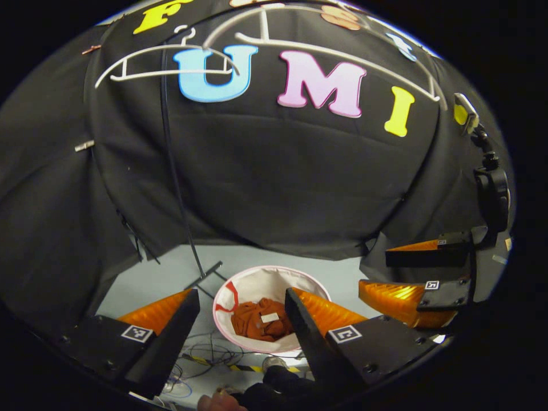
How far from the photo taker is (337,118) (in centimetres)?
62.2

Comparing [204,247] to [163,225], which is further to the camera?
[204,247]

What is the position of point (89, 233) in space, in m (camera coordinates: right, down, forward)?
(-0.992, 0.177, 0.600)

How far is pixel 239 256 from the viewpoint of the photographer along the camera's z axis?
3.716 ft

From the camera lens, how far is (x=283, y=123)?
637mm

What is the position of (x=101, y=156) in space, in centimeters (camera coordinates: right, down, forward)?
(-88.0, -31.1, 59.9)

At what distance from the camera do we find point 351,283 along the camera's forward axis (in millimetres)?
1031

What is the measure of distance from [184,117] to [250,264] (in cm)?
98.9

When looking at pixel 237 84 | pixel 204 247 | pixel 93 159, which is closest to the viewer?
pixel 237 84

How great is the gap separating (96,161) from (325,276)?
1.581 metres

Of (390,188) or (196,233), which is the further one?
(196,233)

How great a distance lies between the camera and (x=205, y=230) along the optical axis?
41.96 inches

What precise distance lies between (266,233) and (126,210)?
854 millimetres

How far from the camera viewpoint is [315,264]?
1.147m

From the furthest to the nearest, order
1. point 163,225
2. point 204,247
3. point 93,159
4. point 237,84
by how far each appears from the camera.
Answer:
1. point 204,247
2. point 163,225
3. point 93,159
4. point 237,84

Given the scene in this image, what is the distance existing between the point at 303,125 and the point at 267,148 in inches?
7.09

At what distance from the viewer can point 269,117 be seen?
61.7 centimetres

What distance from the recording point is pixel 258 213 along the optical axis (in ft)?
3.134

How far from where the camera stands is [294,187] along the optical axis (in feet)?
2.786

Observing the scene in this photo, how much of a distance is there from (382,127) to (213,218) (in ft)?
3.267

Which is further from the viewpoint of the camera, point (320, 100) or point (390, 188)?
point (390, 188)

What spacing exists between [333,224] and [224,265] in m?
0.723

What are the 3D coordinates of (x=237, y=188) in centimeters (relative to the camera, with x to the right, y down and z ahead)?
(-16.8, -9.3, 83.8)
